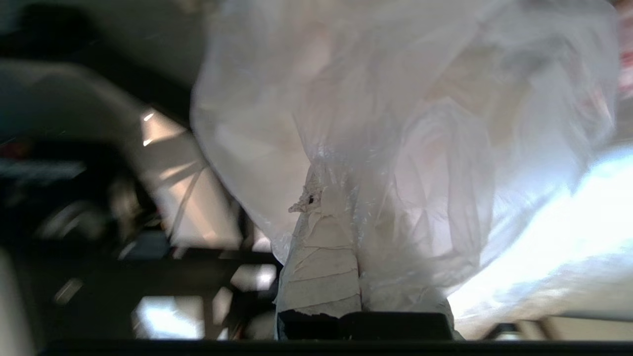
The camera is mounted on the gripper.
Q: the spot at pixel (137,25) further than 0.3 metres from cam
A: Yes
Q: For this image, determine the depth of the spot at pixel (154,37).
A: It's 0.554 metres away.
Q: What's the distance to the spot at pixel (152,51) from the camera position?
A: About 0.569 metres from the camera.
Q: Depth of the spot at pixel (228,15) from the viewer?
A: Roughly 0.536 metres.
